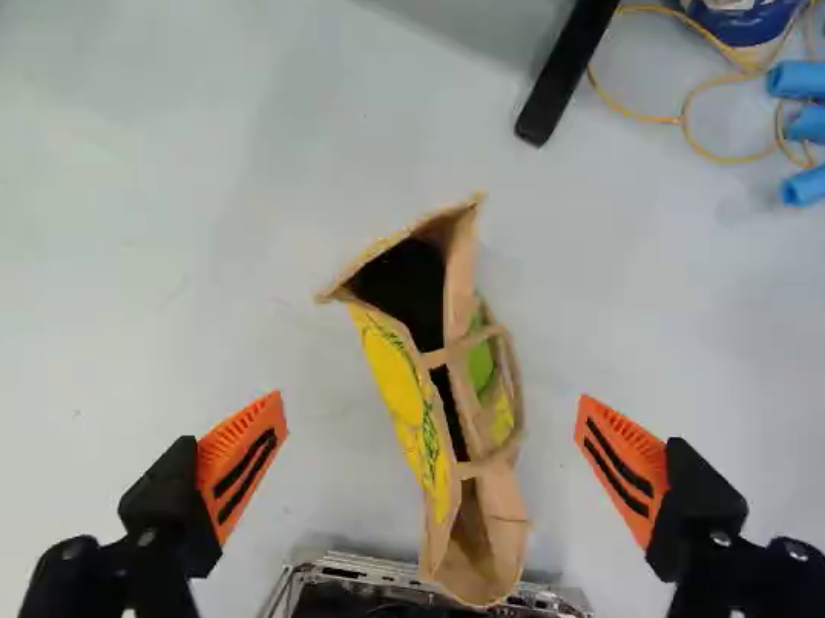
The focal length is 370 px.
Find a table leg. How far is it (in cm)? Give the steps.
Location: (585, 42)
Endpoints: (561, 28), (596, 47)
Size in pixels = sqrt((596 - 561)^2 + (47 - 28)^2) = 40 px
True size: about 6.7 cm
Distance = focal length * true size / size in pixels = 370 * 6.7 / 40 = 62.0 cm
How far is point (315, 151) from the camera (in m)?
0.663
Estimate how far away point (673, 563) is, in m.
0.112
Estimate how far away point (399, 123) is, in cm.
66.0
